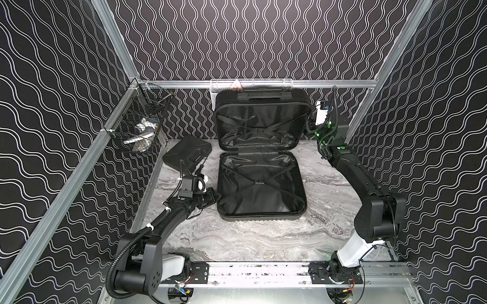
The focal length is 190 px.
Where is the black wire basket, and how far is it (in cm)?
(135, 126), 85.4 cm
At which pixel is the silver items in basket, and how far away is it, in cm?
(141, 142), 84.1 cm
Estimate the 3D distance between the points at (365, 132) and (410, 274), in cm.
93.3
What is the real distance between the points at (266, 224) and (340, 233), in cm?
33.8
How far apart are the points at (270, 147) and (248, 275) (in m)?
0.627
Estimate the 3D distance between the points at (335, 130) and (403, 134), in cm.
39.4
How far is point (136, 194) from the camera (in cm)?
96.0
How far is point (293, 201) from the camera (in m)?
0.939
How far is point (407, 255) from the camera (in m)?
0.773
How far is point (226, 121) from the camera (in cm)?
84.8
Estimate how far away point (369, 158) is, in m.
1.018
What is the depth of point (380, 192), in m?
0.486
